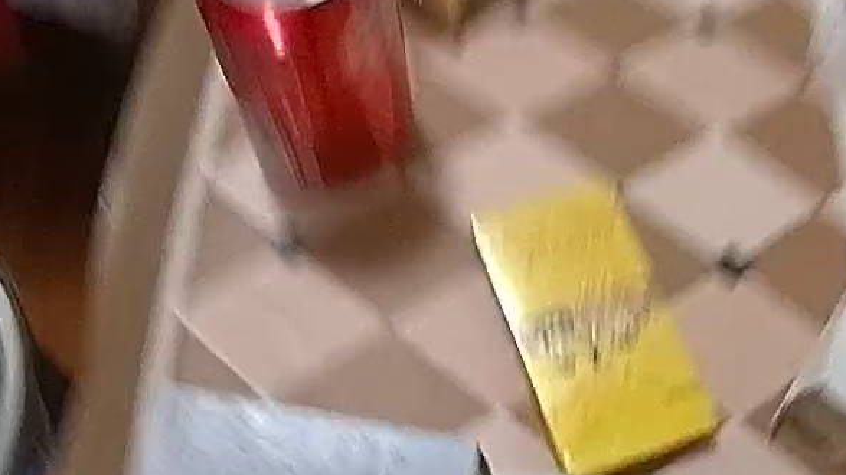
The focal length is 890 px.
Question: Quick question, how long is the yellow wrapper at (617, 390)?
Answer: Maybe 10.2 cm.

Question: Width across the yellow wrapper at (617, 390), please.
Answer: roughly 5.0 cm

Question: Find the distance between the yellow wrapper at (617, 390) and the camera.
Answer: Close to 29.6 cm.

